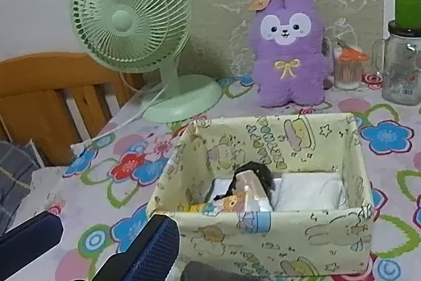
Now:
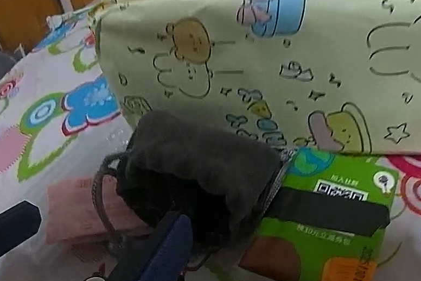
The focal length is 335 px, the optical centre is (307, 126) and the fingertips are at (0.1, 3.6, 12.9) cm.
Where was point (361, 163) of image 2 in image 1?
out of view
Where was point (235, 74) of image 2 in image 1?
[238, 246]
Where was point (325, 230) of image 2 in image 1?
out of view
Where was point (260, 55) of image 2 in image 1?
[250, 239]
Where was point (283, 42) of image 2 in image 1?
[262, 235]
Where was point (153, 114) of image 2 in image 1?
[194, 264]
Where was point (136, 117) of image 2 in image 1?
[183, 263]
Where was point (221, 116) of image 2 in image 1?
[231, 263]
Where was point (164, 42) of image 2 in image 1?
[197, 233]
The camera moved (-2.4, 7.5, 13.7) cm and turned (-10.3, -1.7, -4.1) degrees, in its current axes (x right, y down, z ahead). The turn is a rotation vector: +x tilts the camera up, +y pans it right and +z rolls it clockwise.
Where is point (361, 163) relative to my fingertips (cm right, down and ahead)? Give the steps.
In image 1: out of view, so can't triangulate
Estimated depth ≈ 15.9 cm
Right of the camera = (x - centre x) × depth / focal length = (361 - 307) × 15.9 / 335 = 2.6 cm
Down from the camera = (y - centre y) × depth / focal length = (163 - 126) × 15.9 / 335 = 1.8 cm
From the fingertips = (right, down, depth) - fingertips = (2.6, 1.8, 15.9) - (0.1, 3.6, 12.9) = (2.5, -1.8, 3.0) cm
Between the fingers? no
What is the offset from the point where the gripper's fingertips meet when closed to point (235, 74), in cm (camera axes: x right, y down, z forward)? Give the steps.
In image 1: (238, 246)
Lens distortion: too large to triangulate
Estimated depth ≈ 15.6 cm
Right of the camera = (x - centre x) × depth / focal length = (235 - 307) × 15.6 / 335 = -3.4 cm
Down from the camera = (y - centre y) × depth / focal length = (74 - 126) × 15.6 / 335 = -2.4 cm
From the fingertips = (right, down, depth) - fingertips = (-3.4, -2.4, 15.6) - (0.1, 3.6, 12.9) = (-3.5, -6.0, 2.7) cm
Between the fingers? no
